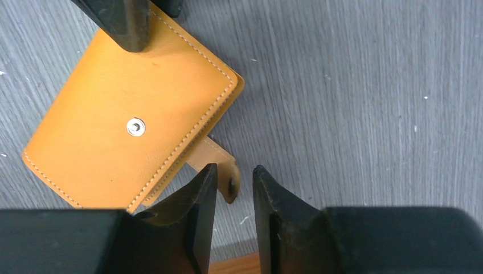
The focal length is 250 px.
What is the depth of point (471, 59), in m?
0.159
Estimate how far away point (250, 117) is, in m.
0.157
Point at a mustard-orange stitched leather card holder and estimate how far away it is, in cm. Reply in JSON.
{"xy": [141, 103], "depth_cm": 12.0}
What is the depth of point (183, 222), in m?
0.064
